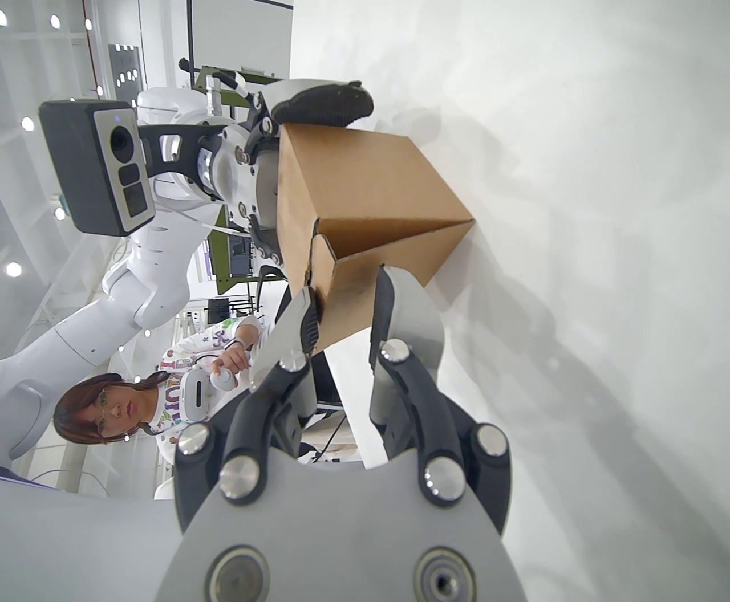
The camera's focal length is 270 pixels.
farther of the surface at [381, 455] and the surface at [611, 88] - the surface at [381, 455]
more distant: the surface at [603, 472] or the surface at [379, 125] - the surface at [379, 125]
the surface at [381, 455] → the surface at [603, 472] length - 9.1 in
estimated depth of the surface at [125, 40] - 180.7 in
